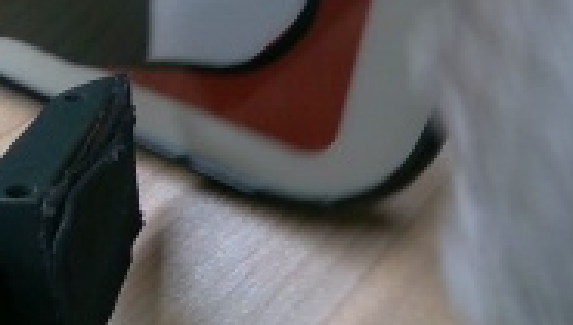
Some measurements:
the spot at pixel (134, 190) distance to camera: 0.096 meters.
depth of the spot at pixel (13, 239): 0.068 meters.
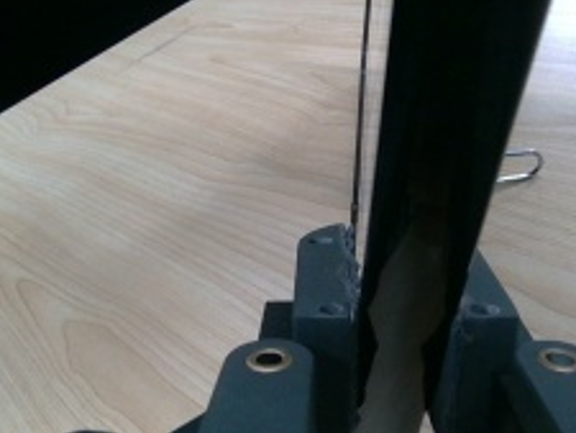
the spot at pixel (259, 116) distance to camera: 0.370 meters.
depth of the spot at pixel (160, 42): 0.552 meters.
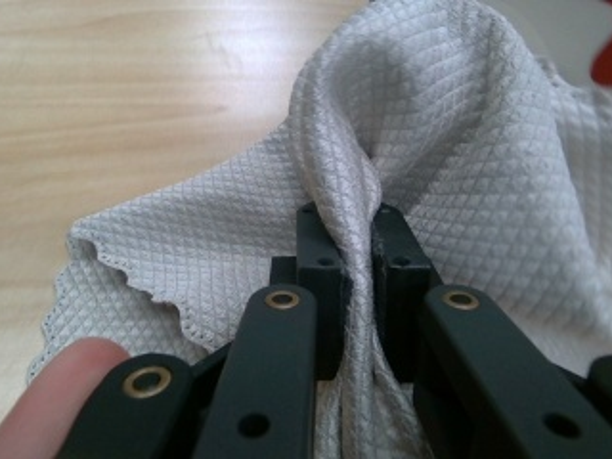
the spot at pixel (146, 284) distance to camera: 0.100 meters.
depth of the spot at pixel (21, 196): 0.132 meters.
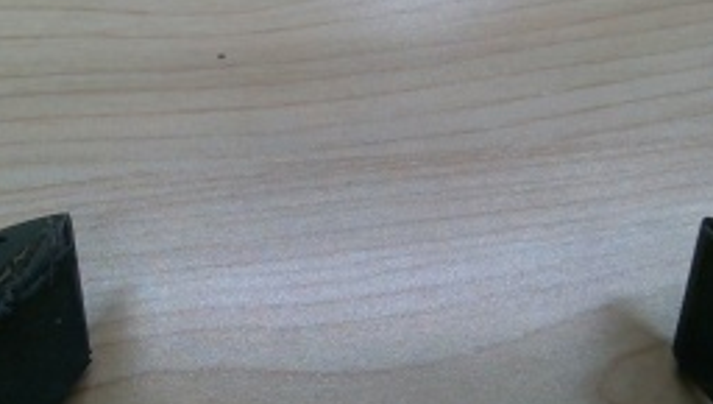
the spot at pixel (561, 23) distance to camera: 0.127 meters.
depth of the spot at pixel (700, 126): 0.117 meters.
